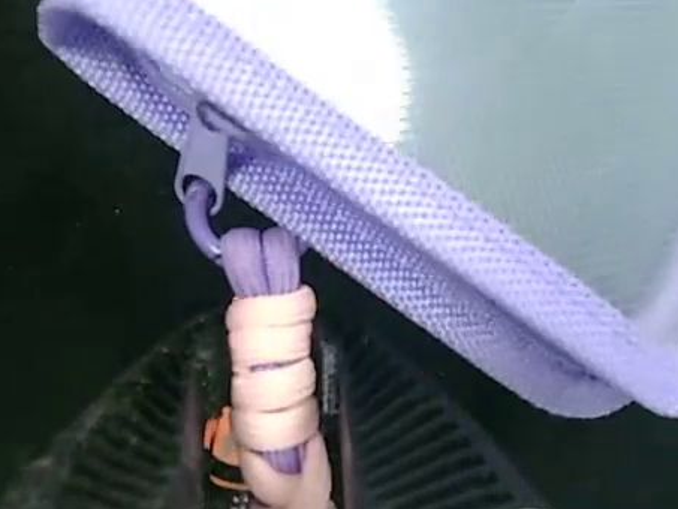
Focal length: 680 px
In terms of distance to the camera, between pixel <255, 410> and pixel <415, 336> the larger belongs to pixel <415, 336>.
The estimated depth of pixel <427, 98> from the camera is 16.2 cm.
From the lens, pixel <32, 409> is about 15.3 cm away.
